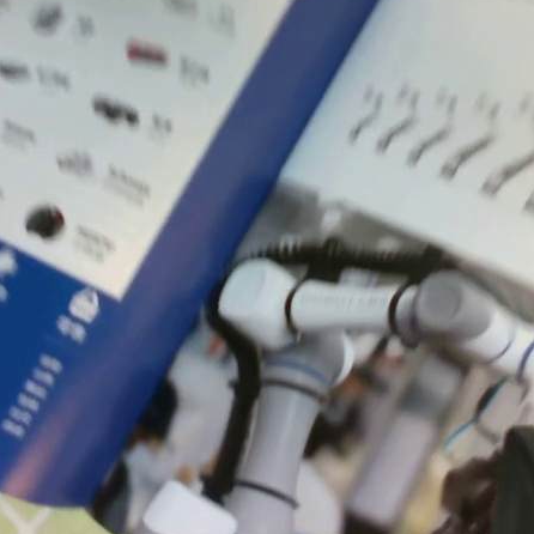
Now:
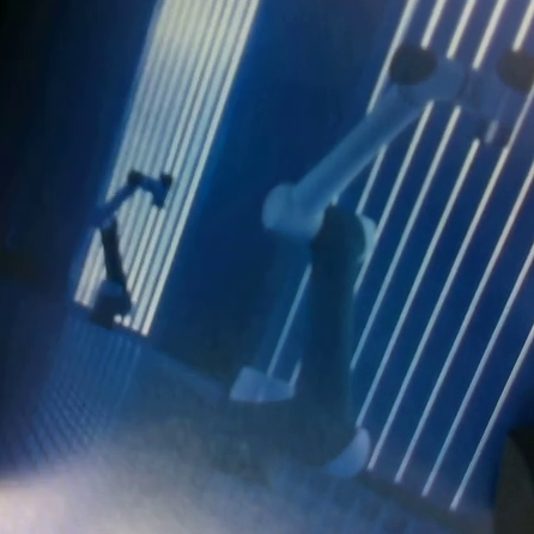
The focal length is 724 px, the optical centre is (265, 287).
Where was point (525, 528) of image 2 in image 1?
on the gripper
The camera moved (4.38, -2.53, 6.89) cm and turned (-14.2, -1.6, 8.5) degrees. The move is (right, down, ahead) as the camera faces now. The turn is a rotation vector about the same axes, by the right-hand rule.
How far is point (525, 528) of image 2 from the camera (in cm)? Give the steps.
Same point in image 1: it moves with the camera, so can't triangulate
Depth by eye ≈ 10.3 cm
